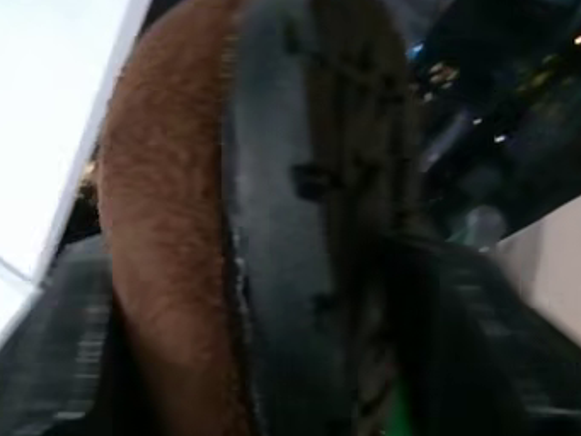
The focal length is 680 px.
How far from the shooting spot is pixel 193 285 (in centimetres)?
6.6

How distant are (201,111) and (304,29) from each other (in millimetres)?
14

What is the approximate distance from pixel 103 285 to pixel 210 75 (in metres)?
0.03

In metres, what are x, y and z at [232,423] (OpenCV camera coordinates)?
(-0.006, 0.020, 0.065)

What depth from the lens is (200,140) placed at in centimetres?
6.9

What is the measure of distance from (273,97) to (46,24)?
100.0cm

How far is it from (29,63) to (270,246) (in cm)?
104.6

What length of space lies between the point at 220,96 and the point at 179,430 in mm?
34

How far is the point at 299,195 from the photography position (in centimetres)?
6.6

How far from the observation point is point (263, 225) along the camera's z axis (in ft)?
0.21

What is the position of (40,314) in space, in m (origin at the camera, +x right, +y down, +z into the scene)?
(-0.025, 0.010, 0.066)

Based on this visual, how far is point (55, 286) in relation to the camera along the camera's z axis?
0.233 feet

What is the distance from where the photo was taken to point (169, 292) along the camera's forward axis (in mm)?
66

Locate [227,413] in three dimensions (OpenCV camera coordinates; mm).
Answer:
(-6, 19, 65)

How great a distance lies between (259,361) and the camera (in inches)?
2.49

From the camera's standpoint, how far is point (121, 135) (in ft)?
0.23

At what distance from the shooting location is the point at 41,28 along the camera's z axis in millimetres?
967
